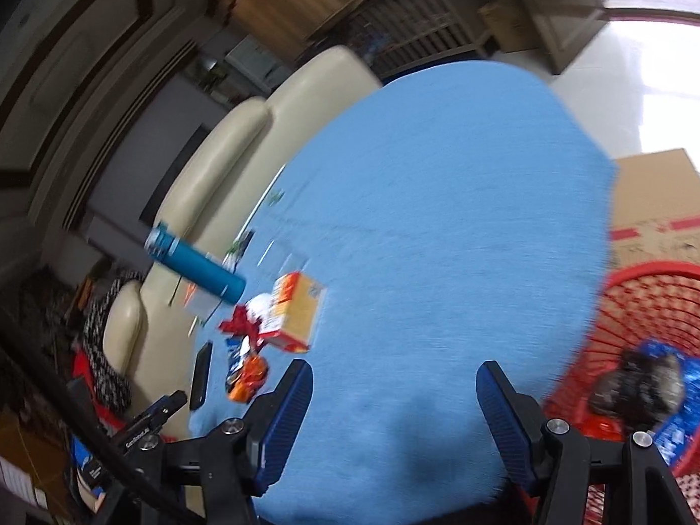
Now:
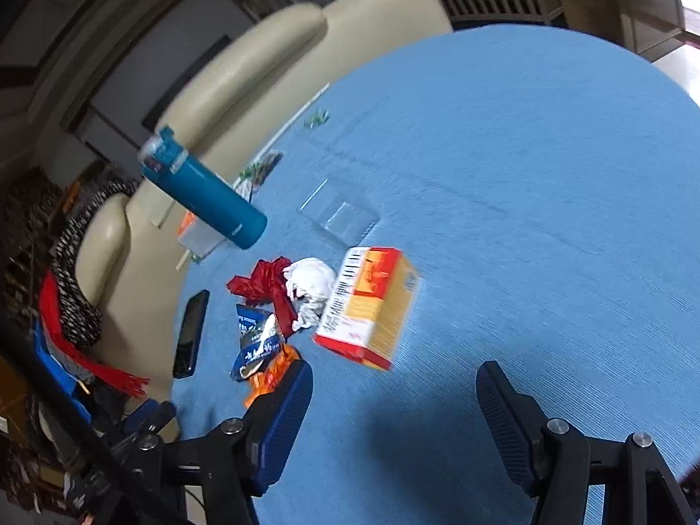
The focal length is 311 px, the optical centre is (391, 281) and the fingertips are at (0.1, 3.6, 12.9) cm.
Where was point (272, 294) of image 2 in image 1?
[246, 326]
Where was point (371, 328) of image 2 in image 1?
[283, 318]
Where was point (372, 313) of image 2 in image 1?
[284, 310]
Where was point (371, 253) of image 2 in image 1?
[286, 278]
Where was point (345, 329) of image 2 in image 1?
[272, 324]
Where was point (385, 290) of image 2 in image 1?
[292, 295]
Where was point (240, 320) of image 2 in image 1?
[229, 349]
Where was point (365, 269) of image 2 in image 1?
[283, 288]
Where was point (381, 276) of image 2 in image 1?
[289, 288]
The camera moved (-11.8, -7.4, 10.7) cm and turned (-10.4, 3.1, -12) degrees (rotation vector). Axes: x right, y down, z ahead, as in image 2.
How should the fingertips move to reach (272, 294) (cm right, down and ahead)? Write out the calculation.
Same point in image 1: (246, 326)
Lens distortion: small
Corrected for the turn = (246, 326) rotated by (10.4, -3.1, 12) degrees = (225, 236)
Shift in y = 236 - 294 = -58 px
Pixels from centre = 236 - 281 = -45 px
Depth = (focal length * move down - pixels from centre * move ahead) / shift = (311 * (-7.4) - (-45) * 10.7) / (-58) = (-2301.4 - (-481.5)) / (-58) = -1819.9 / (-58) = 31.4 cm
Right of the camera ~ -12.7 cm
Down from the camera ~ 1.4 cm
From the fingertips = (right, down, depth) - fingertips = (-12.7, 1.4, 31.4) - (0.1, 3.6, 12.9) = (-12.8, -2.2, 18.5) cm
Between the fingers? no
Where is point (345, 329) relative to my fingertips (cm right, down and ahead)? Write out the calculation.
Same point in image 1: (272, 324)
Lens distortion: too large to triangulate
Estimated depth ~ 21.1 cm
Right of the camera = (x - centre x) * depth / focal length = (345 - 391) * 21.1 / 311 = -3.1 cm
Down from the camera = (y - centre y) * depth / focal length = (329 - 281) * 21.1 / 311 = 3.3 cm
From the fingertips = (right, down, depth) - fingertips = (-3.1, 3.3, 21.1) - (0.1, 3.6, 12.9) = (-3.2, -0.3, 8.2) cm
Between the fingers? no
